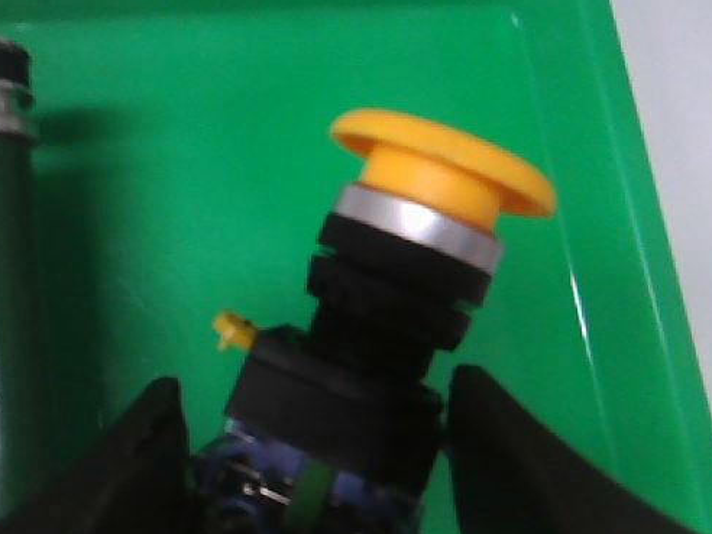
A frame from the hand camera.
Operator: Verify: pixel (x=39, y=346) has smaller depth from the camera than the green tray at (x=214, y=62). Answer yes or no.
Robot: yes
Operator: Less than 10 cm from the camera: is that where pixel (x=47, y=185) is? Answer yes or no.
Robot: no
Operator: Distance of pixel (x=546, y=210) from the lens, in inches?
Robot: 4.3 in
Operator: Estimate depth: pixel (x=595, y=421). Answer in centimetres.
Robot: 28.9 cm
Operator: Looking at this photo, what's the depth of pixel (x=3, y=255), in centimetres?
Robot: 17.5 cm
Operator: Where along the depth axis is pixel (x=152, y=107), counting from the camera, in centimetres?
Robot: 25.7 cm
